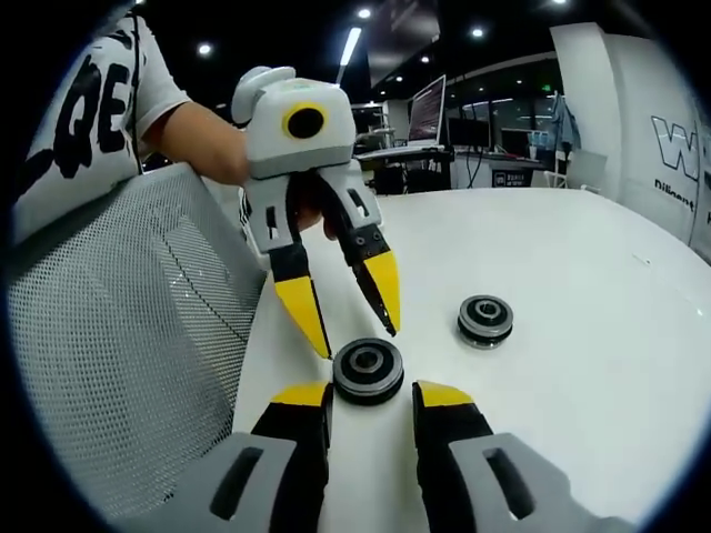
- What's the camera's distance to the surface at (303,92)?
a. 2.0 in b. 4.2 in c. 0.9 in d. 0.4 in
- b
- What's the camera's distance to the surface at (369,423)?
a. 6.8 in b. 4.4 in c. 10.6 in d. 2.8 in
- b
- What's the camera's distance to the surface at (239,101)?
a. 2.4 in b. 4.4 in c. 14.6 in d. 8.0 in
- b
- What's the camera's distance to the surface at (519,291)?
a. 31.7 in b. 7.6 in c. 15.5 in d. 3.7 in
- b
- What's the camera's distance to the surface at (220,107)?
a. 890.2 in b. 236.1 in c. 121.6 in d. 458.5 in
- c
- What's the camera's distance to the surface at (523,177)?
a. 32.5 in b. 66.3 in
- b
